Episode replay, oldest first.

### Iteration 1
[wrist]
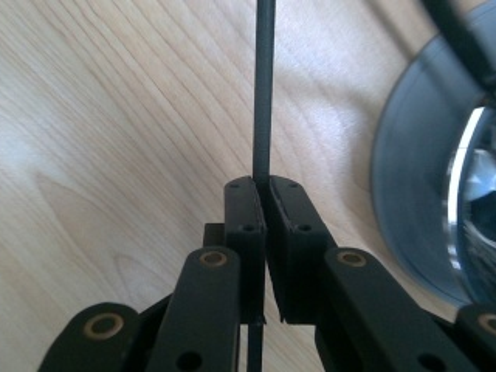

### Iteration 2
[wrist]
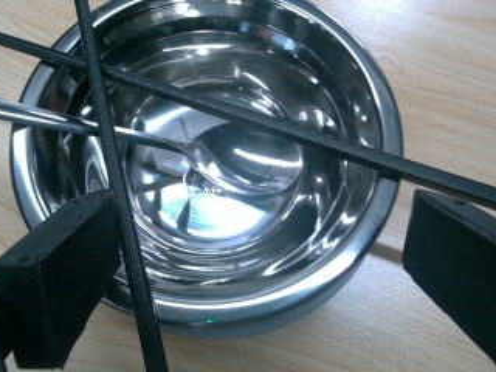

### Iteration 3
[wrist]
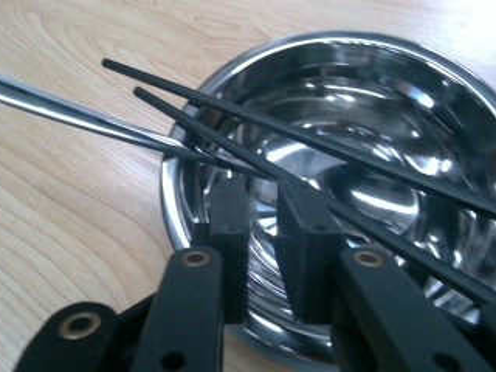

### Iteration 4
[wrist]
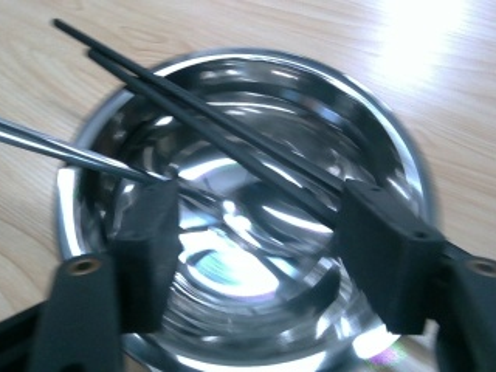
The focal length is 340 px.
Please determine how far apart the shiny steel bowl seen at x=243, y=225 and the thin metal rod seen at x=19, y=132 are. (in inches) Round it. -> 4
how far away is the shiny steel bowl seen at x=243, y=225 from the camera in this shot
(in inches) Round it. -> 6
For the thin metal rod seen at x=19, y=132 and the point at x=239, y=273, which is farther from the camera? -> point at x=239, y=273
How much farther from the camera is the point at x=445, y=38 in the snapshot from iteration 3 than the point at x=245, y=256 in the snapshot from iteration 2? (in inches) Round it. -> 3
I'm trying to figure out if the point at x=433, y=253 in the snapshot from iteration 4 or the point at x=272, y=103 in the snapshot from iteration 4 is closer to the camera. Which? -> point at x=433, y=253 in the snapshot from iteration 4
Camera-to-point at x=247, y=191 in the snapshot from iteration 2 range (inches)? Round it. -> 6
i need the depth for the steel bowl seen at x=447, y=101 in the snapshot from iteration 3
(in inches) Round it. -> 6
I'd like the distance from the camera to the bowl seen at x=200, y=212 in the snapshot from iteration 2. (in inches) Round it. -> 6
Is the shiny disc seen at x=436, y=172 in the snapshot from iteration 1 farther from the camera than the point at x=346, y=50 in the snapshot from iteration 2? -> yes
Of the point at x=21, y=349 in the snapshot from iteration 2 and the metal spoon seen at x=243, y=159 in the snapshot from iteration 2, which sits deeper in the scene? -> metal spoon seen at x=243, y=159 in the snapshot from iteration 2
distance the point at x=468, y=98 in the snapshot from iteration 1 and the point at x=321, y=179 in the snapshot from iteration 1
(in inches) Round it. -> 3
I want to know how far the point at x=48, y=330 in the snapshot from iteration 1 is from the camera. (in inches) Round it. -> 7
